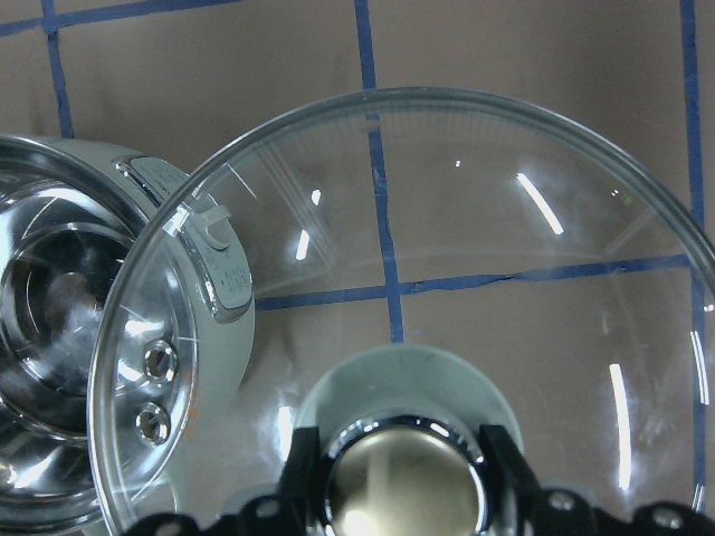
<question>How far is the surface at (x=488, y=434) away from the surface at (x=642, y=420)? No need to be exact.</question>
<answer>339 mm</answer>
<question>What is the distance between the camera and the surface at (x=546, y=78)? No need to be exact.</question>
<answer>388 mm</answer>
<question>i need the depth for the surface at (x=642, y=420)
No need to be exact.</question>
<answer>417 mm</answer>
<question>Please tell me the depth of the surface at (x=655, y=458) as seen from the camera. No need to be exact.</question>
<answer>421 mm</answer>
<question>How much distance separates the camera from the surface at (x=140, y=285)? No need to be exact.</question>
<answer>217 mm</answer>
